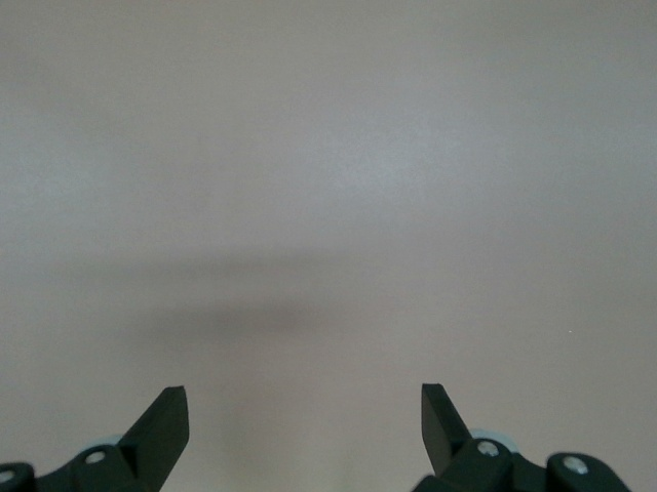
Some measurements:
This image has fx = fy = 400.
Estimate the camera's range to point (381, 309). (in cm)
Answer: 63.6 centimeters
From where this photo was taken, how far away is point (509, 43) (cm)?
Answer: 58.7 centimeters
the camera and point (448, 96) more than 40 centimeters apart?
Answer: Yes
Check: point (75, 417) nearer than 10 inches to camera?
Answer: No
